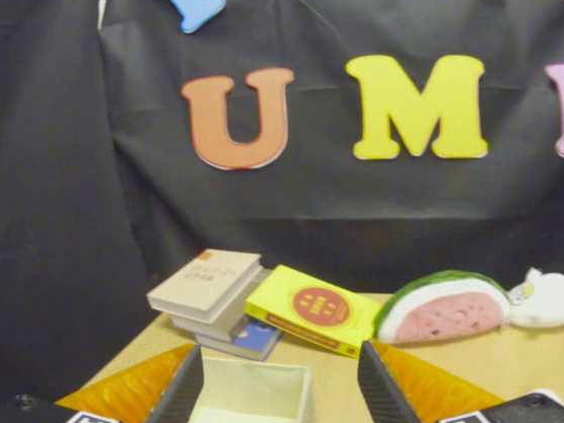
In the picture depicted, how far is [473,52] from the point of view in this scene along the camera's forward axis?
25.53 inches

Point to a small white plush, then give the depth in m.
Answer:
[550, 297], 0.492 m

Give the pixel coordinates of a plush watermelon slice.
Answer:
[447,309]

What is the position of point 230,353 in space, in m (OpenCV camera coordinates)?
(-0.106, 0.335, 0.609)

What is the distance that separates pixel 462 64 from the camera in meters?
0.67

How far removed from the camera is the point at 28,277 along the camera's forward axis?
68.4 centimetres

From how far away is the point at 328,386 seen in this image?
19.53 inches

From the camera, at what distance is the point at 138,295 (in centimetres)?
101.1

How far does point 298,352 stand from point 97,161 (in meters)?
0.83

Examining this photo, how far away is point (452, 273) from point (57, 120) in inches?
43.60

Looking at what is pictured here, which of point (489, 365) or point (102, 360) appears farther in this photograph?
point (102, 360)

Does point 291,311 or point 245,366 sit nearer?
point 245,366

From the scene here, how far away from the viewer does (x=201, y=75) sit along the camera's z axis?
0.87 metres

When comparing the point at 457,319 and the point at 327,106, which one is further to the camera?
the point at 327,106

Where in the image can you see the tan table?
[559, 368]

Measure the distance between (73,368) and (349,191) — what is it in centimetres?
105.0

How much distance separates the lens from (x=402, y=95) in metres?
0.75

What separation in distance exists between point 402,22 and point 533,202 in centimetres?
65.9

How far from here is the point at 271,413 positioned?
16.70 inches

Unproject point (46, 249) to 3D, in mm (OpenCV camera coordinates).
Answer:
(-664, 120, 738)
